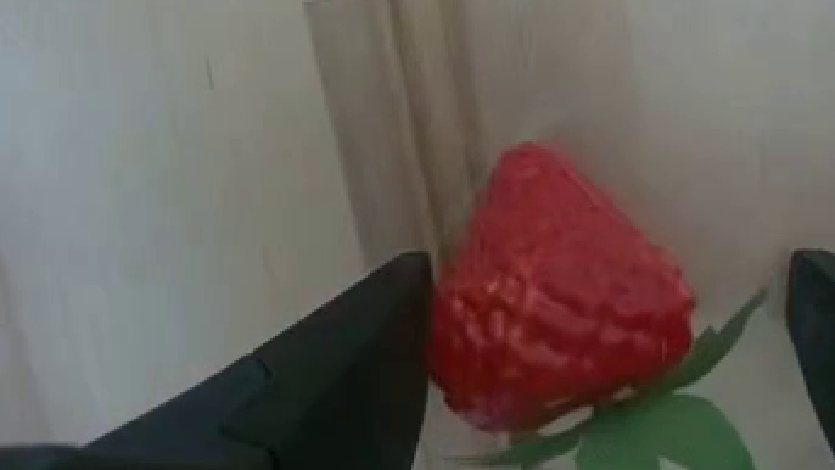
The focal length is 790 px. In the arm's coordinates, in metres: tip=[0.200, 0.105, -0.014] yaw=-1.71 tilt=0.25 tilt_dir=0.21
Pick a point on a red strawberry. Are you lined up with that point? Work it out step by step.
Red strawberry: at (565, 298)
Going straight down, the gripper lands at: (615, 278)
Offset right in the image: about -0.006 m
Offset up in the image: about 0.002 m
Image right, in the arm's axes = (cos(yaw), sin(yaw)) = (cos(-1.71), sin(-1.71)) = (-0.139, -0.990)
Image up, in the arm's axes = (-sin(yaw), cos(yaw)) = (0.990, -0.139)
Move = offset right * image right + offset up * image up = -0.006 * (-0.139, -0.990) + 0.002 * (0.990, -0.139) = (0.003, 0.006) m
Goal = tip + move = (0.200, 0.105) + (0.003, 0.006) = (0.203, 0.111) m
Length of the move = sqrt(0.003^2 + 0.006^2) = 0.007 m
Lined up (within 0.02 m)? 0.007 < 0.02, so yes
